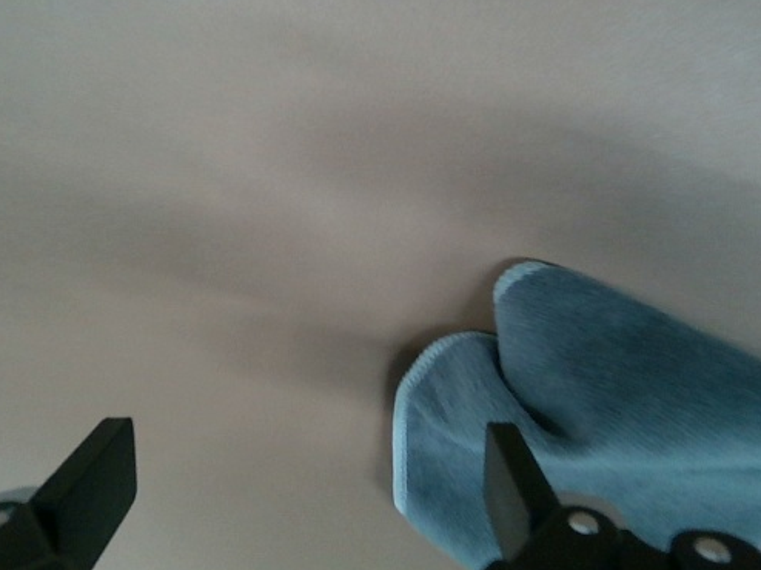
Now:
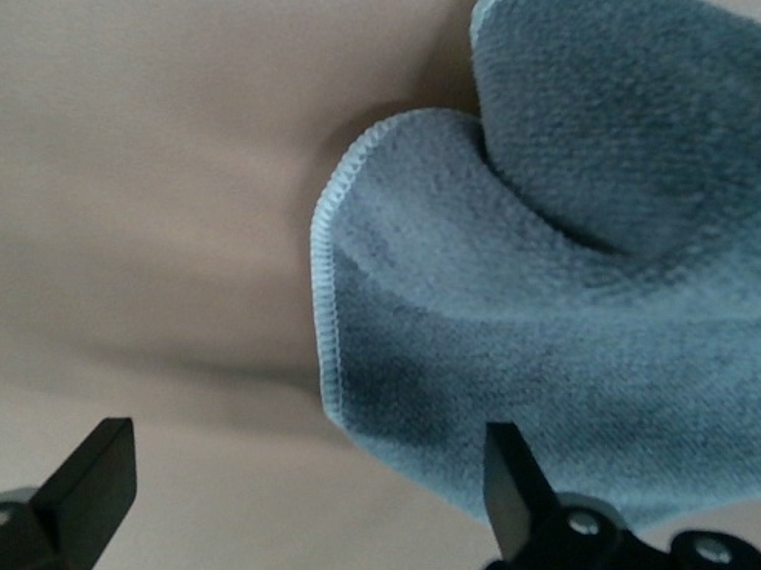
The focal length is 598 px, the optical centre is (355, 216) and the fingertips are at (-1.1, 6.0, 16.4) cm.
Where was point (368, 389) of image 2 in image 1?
[422, 491]
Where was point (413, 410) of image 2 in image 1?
[448, 504]
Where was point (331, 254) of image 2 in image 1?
[405, 408]
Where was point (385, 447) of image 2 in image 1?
[430, 527]
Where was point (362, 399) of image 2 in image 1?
[418, 497]
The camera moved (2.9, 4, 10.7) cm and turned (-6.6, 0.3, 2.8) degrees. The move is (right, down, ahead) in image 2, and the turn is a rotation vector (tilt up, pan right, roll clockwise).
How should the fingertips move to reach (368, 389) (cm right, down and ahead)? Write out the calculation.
Match in image 1: (422, 491)
Lens distortion: small
Without the rotation = (422, 491) rotated by (6.6, -0.3, -2.8) degrees = (427, 408)
Shift in x = 427 - 368 = 59 px
Pixels from centre = 427 - 355 = 72 px
Depth = (focal length · move right - pixels from centre · move ahead) / shift = (598 · 2.9 - 72 · 10.7) / 59 = (1734.2 - 770.4) / 59 = 963.8 / 59 = 16.3 cm
Right of the camera = (x - centre x) · depth / focal length = (368 - 355) · 16.3 / 598 = 0.4 cm
Down from the camera = (y - centre y) · depth / focal length = (389 - 216) · 16.3 / 598 = 4.7 cm
Offset = (right, down, depth) - fingertips = (0.4, 4.7, 16.3) - (-1.1, 6.0, 16.4) = (1.5, -1.3, -0.1) cm
Would closing now pinch that exact spot? maybe
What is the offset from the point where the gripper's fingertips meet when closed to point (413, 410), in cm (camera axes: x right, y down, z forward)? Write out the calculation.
Match in image 1: (448, 504)
Lens distortion: small
Without the rotation = (448, 504) rotated by (6.6, -0.3, -2.8) degrees = (452, 419)
Shift in x = 452 - 413 = 39 px
Pixels from centre = 452 - 355 = 97 px
Depth = (focal length · move right - pixels from centre · move ahead) / shift = (598 · 2.9 - 97 · 10.7) / 39 = (1734.2 - 1037.9) / 39 = 696.3 / 39 = 17.9 cm
Right of the camera = (x - centre x) · depth / focal length = (413 - 355) · 17.9 / 598 = 1.7 cm
Down from the camera = (y - centre y) · depth / focal length = (410 - 216) · 17.9 / 598 = 5.8 cm
Offset = (right, down, depth) - fingertips = (1.7, 5.8, 17.9) - (-1.1, 6.0, 16.4) = (2.8, -0.2, 1.5) cm
Would closing now pinch that exact spot? maybe
